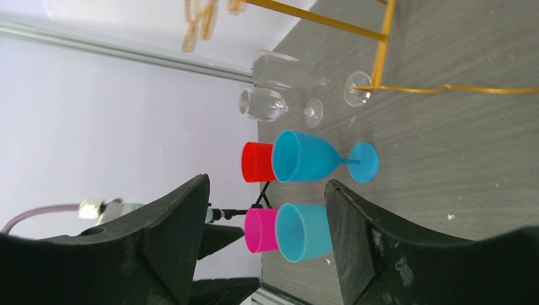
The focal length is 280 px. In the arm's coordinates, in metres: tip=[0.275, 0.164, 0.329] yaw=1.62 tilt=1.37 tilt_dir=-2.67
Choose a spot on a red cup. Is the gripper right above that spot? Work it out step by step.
Red cup: at (257, 171)
Going straight down, the gripper lands at: (537, 199)
Gap right in the picture ≈ -0.345 m
Gap up in the picture ≈ 0.065 m
Picture right, in the arm's axes = (cos(yaw), sin(yaw)) = (cos(1.62), sin(1.62)) = (-0.049, 0.999)
Picture up, in the arm's axes = (-sin(yaw), cos(yaw)) = (-0.999, -0.049)
Move = gap right × picture right + gap up × picture up = -0.345 × (-0.049, 0.999) + 0.065 × (-0.999, -0.049) = (-0.048, -0.348) m
New position = tip + move = (0.275, 0.164) + (-0.048, -0.348) = (0.227, -0.184) m
Length of the move = √((-0.048)² + (-0.348)²) = 0.351 m
Lined up (within 0.02 m)? 0.351 ≥ 0.02, so no
